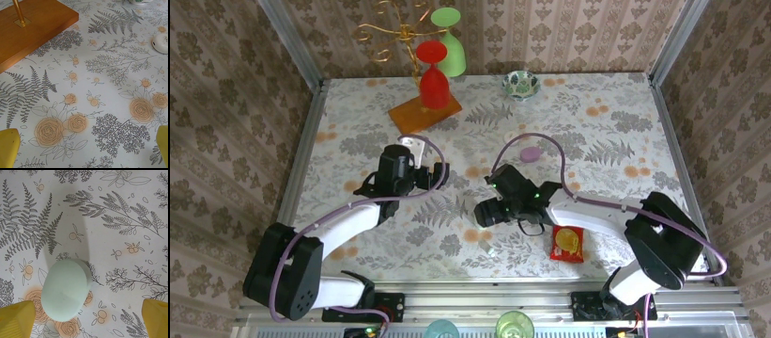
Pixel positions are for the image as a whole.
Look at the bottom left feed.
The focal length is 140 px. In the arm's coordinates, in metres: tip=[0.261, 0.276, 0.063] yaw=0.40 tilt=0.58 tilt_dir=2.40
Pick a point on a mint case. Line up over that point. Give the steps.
Mint case: at (65, 290)
Spot straight below the gripper: (100, 293)
Offset right in the image: about -0.024 m
Offset up in the image: about 0.008 m
Image right, in the arm's axes = (cos(yaw), sin(yaw)) = (cos(0.40), sin(0.40)) = (0.921, 0.389)
Image up, in the arm's axes = (-sin(yaw), cos(yaw)) = (-0.389, 0.921)
Move = offset right * image right + offset up * image up = -0.024 * (0.921, 0.389) + 0.008 * (-0.389, 0.921) = (-0.025, -0.002) m
Target = tip + move = (0.261, 0.276) + (-0.025, -0.002) = (0.236, 0.274) m
Length of the move = sqrt((-0.025)^2 + (-0.002)^2) = 0.025 m
Already lined up (within 0.02 m)? 0.025 >= 0.02, so no
